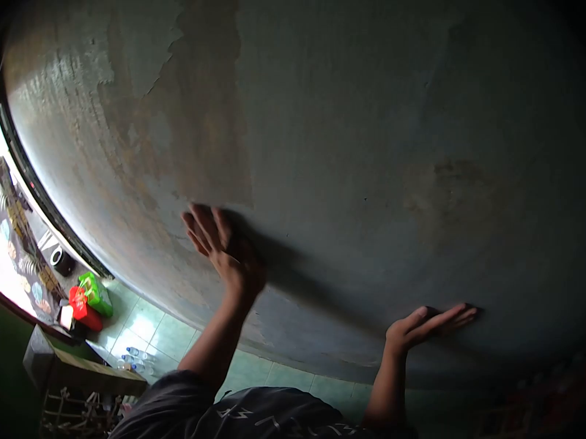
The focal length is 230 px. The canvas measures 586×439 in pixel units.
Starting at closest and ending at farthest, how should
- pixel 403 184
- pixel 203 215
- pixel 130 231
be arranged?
1. pixel 403 184
2. pixel 203 215
3. pixel 130 231

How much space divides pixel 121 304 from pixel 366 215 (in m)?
1.88

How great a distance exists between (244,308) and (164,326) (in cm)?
144.3

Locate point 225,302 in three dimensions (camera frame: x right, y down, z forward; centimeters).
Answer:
(-11.1, 13.8, 34.3)

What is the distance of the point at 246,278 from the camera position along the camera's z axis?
1.059 feet

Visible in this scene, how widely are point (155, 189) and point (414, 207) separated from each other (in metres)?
0.34

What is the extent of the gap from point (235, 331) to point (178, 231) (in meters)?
0.21

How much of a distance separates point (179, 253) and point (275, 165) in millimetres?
358

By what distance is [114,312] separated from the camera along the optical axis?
1.24 meters

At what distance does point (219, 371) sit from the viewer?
337 mm

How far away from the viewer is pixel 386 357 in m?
0.35

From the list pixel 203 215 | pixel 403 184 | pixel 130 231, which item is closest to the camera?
pixel 403 184

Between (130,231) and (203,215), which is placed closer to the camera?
(203,215)

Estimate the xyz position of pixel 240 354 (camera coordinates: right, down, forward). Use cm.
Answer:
(-33.6, 87.9, 125.2)

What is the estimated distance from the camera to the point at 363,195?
0.20 metres

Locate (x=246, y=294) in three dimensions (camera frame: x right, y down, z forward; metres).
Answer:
(-0.072, 0.117, 0.336)

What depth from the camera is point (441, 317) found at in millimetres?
286

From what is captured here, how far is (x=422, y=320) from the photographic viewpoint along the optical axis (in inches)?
11.93

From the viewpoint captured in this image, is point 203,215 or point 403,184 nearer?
point 403,184

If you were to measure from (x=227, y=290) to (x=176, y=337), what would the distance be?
4.622 feet

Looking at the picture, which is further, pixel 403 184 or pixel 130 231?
pixel 130 231

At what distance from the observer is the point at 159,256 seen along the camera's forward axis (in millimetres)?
511

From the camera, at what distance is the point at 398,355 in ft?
1.09
